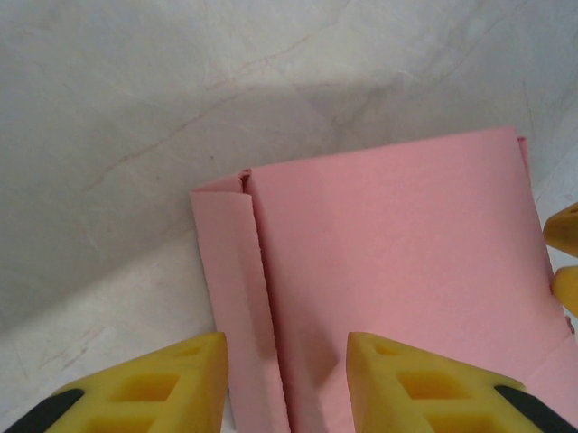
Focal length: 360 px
What's the depth of point (383, 179) in this frame (m)?
roughly 0.118m
Need the farther of point (356, 112) and point (40, 322) from the camera.
point (356, 112)
For this image, determine the depth of point (100, 119). (Unit: m)
roughly 0.113m
does point (149, 78) sit further than 0.2m away from the lens
Reply YES or NO.
NO
